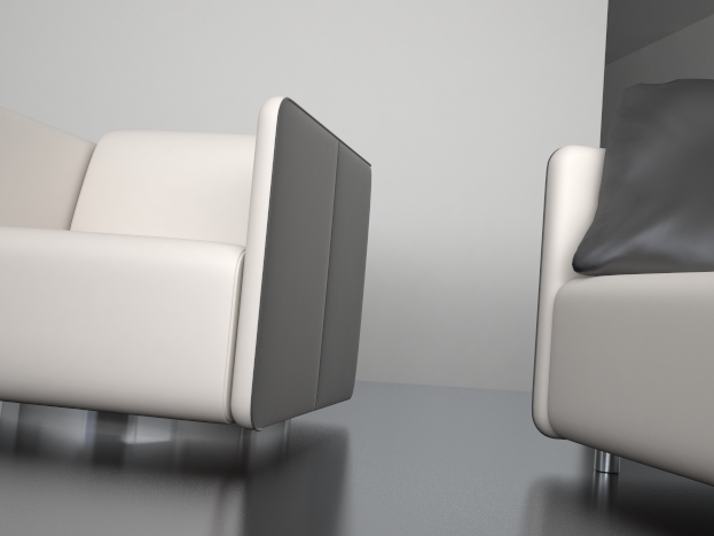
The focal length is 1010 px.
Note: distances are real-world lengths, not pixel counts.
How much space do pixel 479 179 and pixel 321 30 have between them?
899 mm

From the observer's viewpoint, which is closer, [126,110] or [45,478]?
[45,478]

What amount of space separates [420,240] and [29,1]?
178 centimetres

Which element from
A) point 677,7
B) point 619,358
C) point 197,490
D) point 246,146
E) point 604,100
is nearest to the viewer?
point 197,490

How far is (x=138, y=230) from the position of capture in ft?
8.08

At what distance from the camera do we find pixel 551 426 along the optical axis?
6.67ft

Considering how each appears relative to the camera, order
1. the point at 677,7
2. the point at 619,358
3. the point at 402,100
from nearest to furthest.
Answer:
the point at 619,358 → the point at 402,100 → the point at 677,7

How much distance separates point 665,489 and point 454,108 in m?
2.57

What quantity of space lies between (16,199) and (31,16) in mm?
1796

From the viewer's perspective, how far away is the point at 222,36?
3.98m

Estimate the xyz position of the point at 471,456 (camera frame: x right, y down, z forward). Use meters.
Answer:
(0.23, 0.38, 2.09)

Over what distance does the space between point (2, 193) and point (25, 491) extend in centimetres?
101

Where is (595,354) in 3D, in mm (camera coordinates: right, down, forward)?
(437, 157, 1852)

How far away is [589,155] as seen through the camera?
2.09 meters

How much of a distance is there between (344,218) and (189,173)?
43 cm

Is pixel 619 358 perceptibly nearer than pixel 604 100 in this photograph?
Yes

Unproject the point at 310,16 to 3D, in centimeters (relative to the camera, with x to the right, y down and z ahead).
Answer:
(-19, -102, 405)

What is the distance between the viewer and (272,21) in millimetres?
4021

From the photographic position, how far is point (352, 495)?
5.08 feet

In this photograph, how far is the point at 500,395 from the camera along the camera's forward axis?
3.86m

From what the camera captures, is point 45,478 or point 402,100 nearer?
point 45,478

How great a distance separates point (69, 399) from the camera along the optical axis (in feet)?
6.17

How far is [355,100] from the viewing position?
4.09 meters
